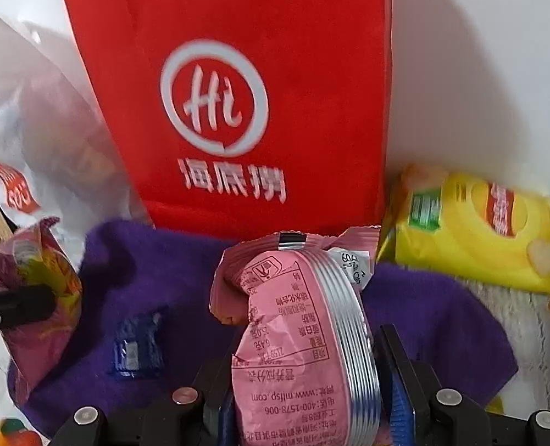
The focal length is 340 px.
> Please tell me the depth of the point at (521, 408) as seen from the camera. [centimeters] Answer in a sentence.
From where the picture was taken, the point at (521, 408) is about 16.4 centimeters away.
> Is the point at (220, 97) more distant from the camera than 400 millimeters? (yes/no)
no
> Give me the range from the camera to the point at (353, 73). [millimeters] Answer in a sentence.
The distance from the camera to the point at (353, 73) is 165 millimeters.
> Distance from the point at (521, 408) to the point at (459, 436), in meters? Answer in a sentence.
A string stretched from the point at (459, 436) to the point at (521, 408) would measure 0.193 meters.
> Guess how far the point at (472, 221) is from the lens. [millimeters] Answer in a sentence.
The distance between the lens and the point at (472, 221) is 247 millimeters.
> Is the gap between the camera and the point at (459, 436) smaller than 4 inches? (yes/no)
yes
